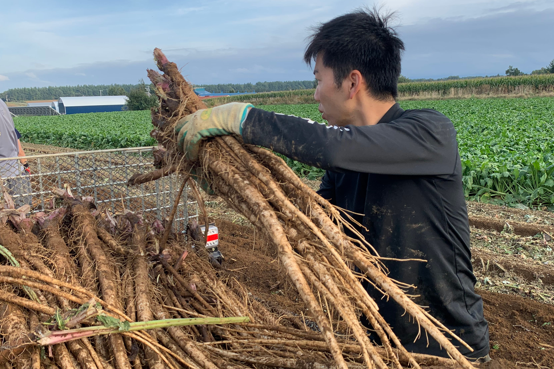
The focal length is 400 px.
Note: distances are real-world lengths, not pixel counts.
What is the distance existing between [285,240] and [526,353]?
2518mm

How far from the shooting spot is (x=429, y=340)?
170 centimetres

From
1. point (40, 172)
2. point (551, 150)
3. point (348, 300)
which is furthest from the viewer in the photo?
point (551, 150)

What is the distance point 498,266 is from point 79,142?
62.0ft

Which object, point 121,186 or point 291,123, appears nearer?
point 291,123

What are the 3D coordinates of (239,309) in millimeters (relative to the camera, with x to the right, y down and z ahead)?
(-204, 693, 2202)

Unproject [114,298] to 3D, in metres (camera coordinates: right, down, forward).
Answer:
(-0.76, 0.53, 1.88)

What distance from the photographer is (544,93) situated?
32.9 meters

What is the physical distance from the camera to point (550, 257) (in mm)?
4347

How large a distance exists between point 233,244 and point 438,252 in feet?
12.4

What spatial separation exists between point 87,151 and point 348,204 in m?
1.87

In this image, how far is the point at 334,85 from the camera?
1.80 meters

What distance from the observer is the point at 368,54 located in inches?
67.7

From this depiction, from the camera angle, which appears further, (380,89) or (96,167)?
(96,167)

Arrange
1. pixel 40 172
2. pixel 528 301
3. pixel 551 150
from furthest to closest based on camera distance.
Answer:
pixel 551 150 > pixel 528 301 > pixel 40 172

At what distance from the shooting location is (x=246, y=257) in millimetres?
4685

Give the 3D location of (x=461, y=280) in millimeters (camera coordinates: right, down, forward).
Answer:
(818, 425, 1718)

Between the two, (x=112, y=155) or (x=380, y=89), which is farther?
(x=112, y=155)

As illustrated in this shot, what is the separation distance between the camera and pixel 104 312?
5.03ft

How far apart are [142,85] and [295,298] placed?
7.49 feet

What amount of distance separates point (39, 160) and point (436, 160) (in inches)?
109

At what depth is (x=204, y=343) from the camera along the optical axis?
178 cm

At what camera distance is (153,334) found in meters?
1.77
